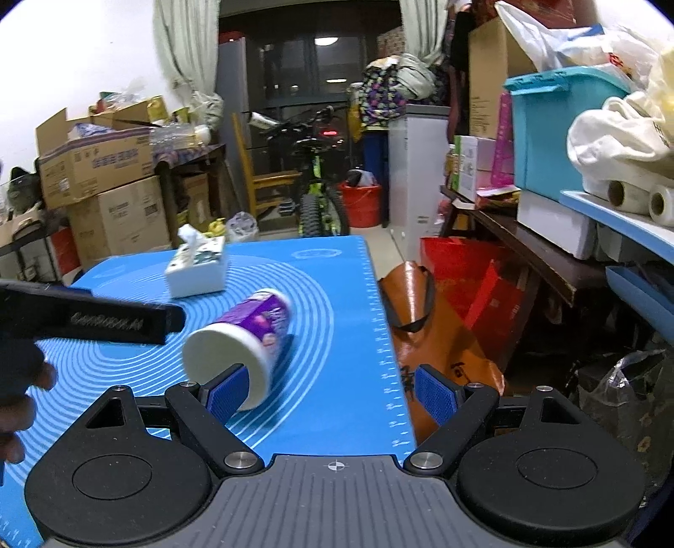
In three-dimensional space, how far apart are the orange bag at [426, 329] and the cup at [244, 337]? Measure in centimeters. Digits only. 47.1
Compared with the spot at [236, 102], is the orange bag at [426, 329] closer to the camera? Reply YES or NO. YES
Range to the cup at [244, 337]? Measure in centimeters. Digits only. 23.1
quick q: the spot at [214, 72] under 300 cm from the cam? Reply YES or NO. YES
